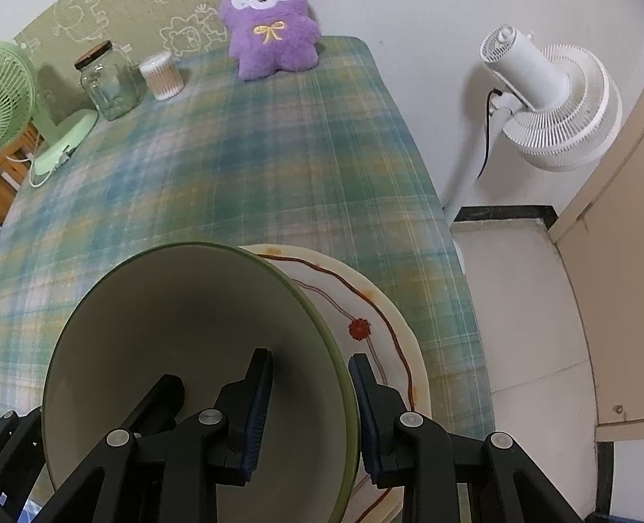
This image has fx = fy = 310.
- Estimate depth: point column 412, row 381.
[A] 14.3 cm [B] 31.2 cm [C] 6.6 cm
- A
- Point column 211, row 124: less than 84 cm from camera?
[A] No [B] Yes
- B
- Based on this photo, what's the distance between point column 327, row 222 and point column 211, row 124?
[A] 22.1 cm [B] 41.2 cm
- A
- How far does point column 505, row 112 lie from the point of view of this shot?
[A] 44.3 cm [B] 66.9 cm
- A
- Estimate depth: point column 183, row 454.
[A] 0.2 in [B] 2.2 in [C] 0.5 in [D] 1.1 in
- B
